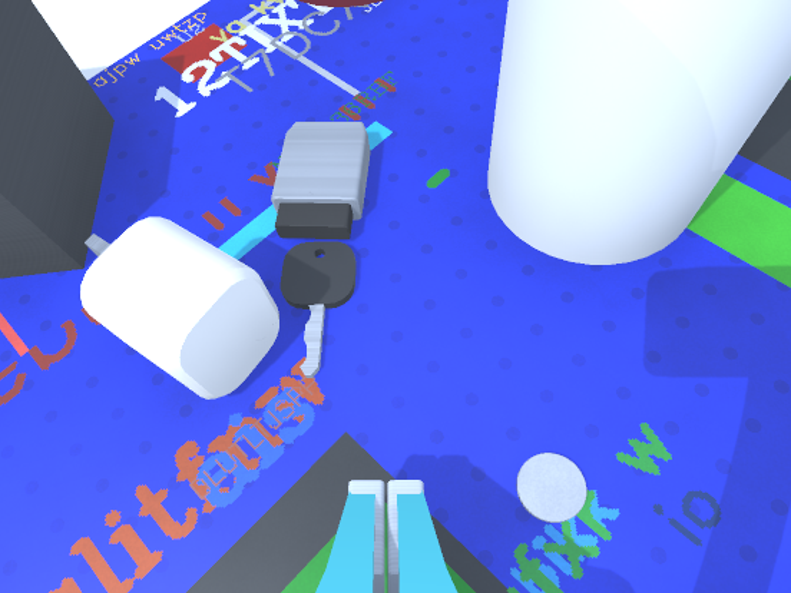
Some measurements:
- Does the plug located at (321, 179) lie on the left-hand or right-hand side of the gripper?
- left
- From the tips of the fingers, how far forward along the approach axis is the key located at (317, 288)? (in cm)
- roughly 7.4cm
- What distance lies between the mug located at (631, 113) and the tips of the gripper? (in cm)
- roughly 11.3cm
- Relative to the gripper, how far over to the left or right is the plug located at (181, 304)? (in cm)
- left: 5.3cm
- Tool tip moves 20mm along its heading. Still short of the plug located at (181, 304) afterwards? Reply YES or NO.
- YES
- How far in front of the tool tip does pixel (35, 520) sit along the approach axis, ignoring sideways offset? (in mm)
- roughly 13mm
